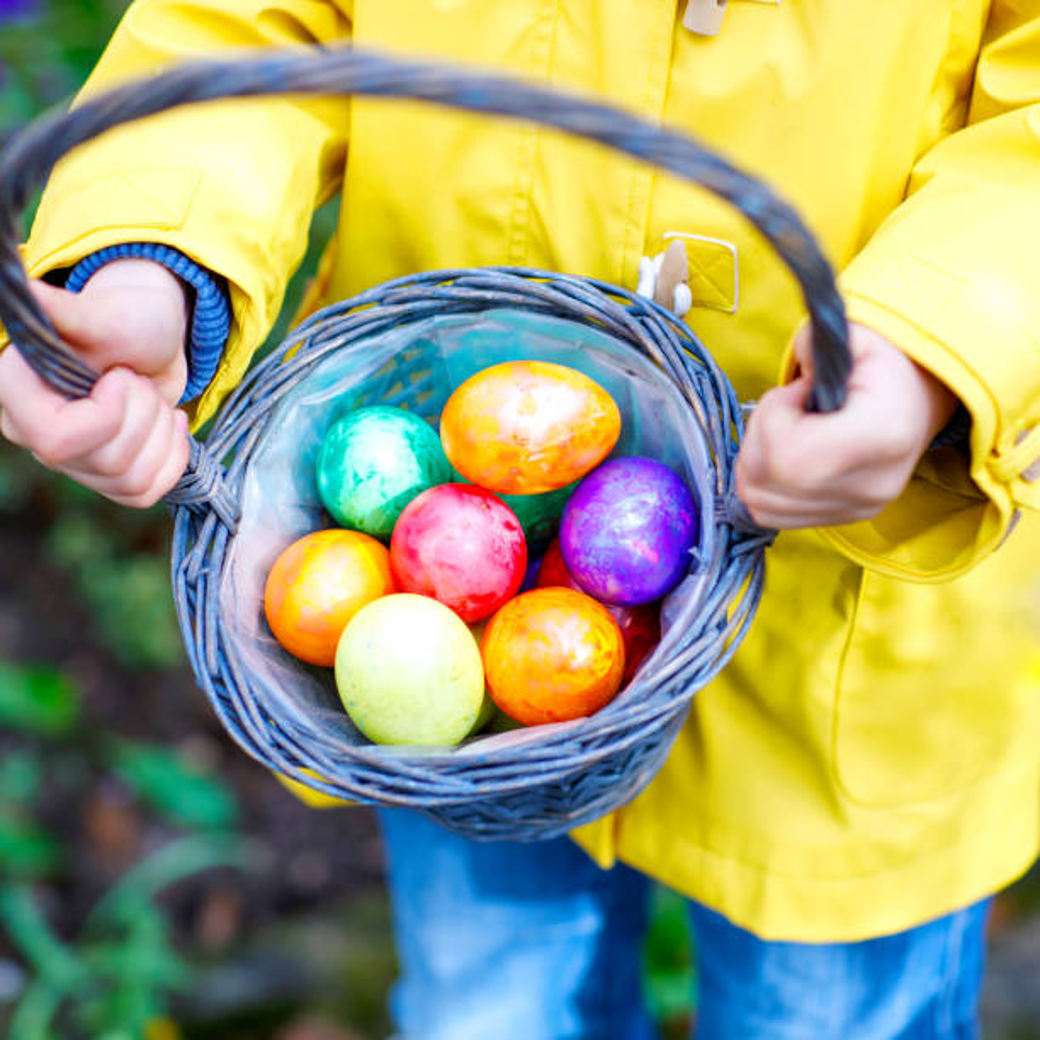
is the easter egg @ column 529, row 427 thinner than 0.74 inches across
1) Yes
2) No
2)

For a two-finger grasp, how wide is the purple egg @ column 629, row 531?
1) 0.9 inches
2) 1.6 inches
2)

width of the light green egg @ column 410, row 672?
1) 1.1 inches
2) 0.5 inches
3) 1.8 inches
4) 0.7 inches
3)

